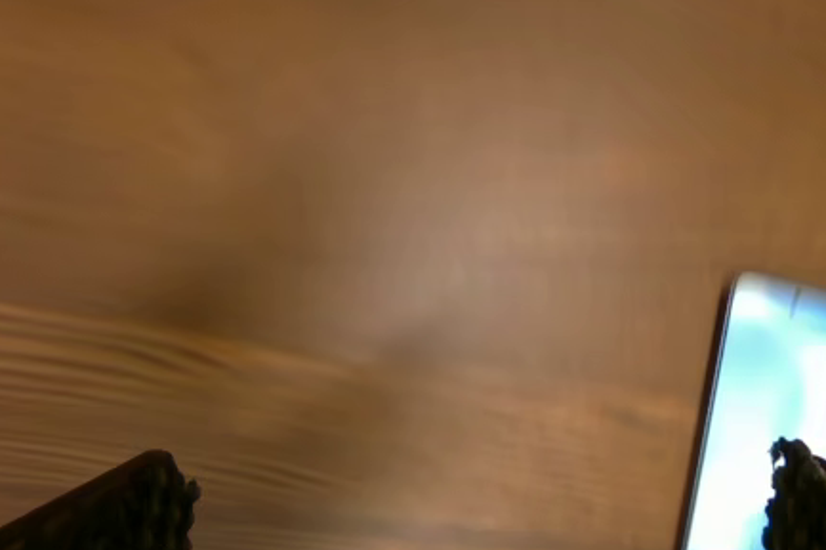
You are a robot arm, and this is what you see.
**Report the distance the phone lies ahead of the fingertips along the gripper's heading.**
0.197 m

**Looking at the image, does the phone sit to the right of the end effector? Yes or no?**
yes

